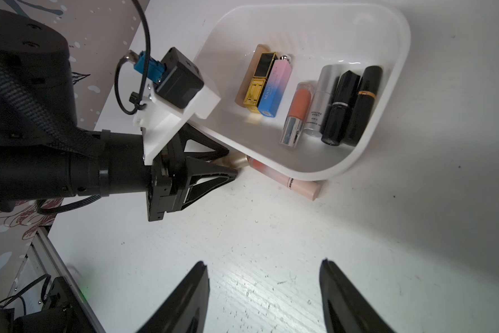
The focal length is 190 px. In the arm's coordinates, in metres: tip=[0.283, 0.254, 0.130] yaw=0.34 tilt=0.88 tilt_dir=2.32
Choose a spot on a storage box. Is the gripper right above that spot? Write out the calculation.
Storage box: pixel (400, 53)
Going straight down, the gripper lands at: (312, 250)
Gap right in the image ≈ 0.092 m
Gap up in the image ≈ 0.141 m
Image right, in the arm's axes = (cos(yaw), sin(yaw)) = (cos(0.34), sin(0.34)) = (0.943, 0.333)
Image up, in the arm's axes = (-sin(yaw), cos(yaw)) = (-0.333, 0.943)
Move = gap right × image right + gap up × image up = 0.092 × (0.943, 0.333) + 0.141 × (-0.333, 0.943) = (0.040, 0.164) m
New position = tip + move = (0.283, 0.254) + (0.040, 0.164) = (0.323, 0.418) m
Length of the move = √(0.040² + 0.164²) = 0.169 m
Lined up (within 0.02 m)? 0.169 ≥ 0.02, so no
